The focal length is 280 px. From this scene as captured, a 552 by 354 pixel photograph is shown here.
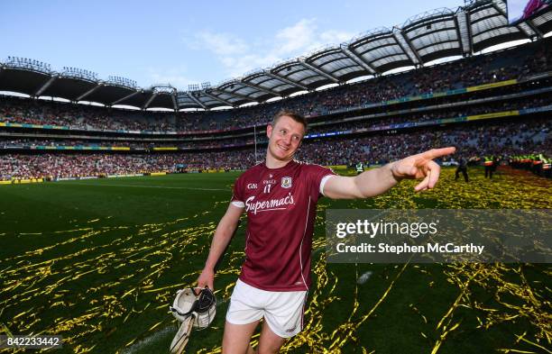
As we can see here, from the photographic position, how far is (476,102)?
44.1 metres

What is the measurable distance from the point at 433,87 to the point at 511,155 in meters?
16.8

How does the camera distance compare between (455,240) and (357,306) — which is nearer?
(357,306)

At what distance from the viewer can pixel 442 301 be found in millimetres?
3914

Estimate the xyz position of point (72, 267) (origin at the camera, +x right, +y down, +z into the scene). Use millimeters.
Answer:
(-4306, 1929, 5973)

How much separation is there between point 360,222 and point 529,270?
4197mm

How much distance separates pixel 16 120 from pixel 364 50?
64.7 meters

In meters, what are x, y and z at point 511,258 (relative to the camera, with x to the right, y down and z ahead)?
(4.42, 1.54, 5.29)

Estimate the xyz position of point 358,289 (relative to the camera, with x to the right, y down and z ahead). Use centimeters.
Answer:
(129, 176, 440)

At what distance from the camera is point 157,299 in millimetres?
4402

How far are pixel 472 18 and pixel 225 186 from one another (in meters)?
36.4

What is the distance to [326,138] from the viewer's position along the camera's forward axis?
2442 inches

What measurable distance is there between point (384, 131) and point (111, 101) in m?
60.5

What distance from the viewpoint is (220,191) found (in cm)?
1873

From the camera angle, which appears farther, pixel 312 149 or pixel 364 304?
pixel 312 149

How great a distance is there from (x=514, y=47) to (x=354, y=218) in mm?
51978

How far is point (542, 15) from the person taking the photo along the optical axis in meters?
34.6

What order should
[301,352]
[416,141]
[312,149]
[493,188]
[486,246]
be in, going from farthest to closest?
[312,149] > [416,141] > [493,188] > [486,246] > [301,352]

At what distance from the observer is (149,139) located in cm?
7356

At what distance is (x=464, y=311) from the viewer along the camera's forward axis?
363 cm

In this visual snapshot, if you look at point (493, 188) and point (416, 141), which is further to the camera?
point (416, 141)

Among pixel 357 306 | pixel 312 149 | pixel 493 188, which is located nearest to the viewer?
pixel 357 306

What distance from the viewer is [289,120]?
2.30 meters
